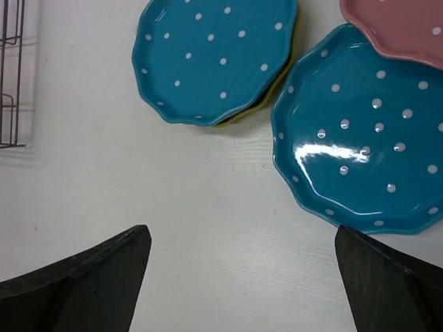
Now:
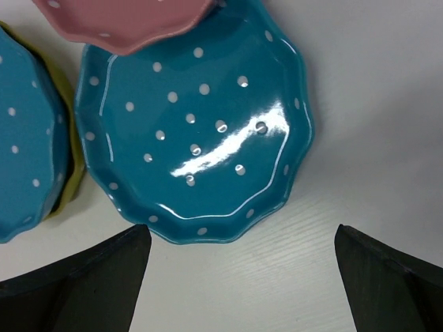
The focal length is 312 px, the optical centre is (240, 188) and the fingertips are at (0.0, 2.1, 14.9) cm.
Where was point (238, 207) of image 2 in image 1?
[368, 213]
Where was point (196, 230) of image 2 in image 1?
[324, 208]
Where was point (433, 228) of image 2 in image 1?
out of view
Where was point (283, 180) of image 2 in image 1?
[426, 217]
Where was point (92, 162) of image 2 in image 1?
[278, 109]
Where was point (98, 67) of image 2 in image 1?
[336, 45]
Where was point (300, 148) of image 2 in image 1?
out of view
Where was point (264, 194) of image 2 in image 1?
[397, 216]
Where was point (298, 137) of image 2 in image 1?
out of view
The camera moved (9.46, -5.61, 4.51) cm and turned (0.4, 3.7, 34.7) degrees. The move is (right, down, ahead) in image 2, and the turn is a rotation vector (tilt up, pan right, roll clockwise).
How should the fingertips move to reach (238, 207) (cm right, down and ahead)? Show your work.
Match in image 1: (368, 213)
Lens distortion: small
Without the rotation = (368, 213) rotated by (-0.4, -3.7, -34.7) degrees = (338, 145)
Parallax in x = 338 - 238 = 100 px
Pixels from centre = 338 - 240 = 98 px
Depth = (focal length × move right - pixels from centre × move ahead) / parallax = (312 × 9.46 - 98 × 4.51) / 100 = (2951.52 - 441.98) / 100 = 2509.54 / 100 = 25.1 cm
Right of the camera = (x - centre x) × depth / focal length = (238 - 240) × 25.1 / 312 = -0.2 cm
Down from the camera = (y - centre y) × depth / focal length = (207 - 188) × 25.1 / 312 = 1.5 cm
From the fingertips = (right, down, depth) - fingertips = (-0.2, 1.5, 25.1) - (0.0, 2.1, 14.9) = (-0.2, -0.6, 10.2) cm
If I closed now, would that point be between the fingertips? no
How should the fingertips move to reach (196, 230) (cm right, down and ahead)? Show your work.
Match in image 1: (324, 208)
Lens distortion: small
Without the rotation = (324, 208) rotated by (-0.4, -3.7, -34.7) degrees = (301, 165)
Parallax in x = 301 - 196 = 105 px
Pixels from centre = 301 - 240 = 61 px
Depth = (focal length × move right - pixels from centre × move ahead) / parallax = (312 × 9.46 - 61 × 4.51) / 105 = (2951.52 - 275.11) / 105 = 2676.41 / 105 = 25.5 cm
Right of the camera = (x - centre x) × depth / focal length = (196 - 240) × 25.5 / 312 = -3.6 cm
Down from the camera = (y - centre y) × depth / focal length = (230 - 188) × 25.5 / 312 = 3.4 cm
From the fingertips = (right, down, depth) - fingertips = (-3.6, 3.4, 25.5) - (0.0, 2.1, 14.9) = (-3.6, 1.3, 10.6) cm
If I closed now, would that point be between the fingertips? no
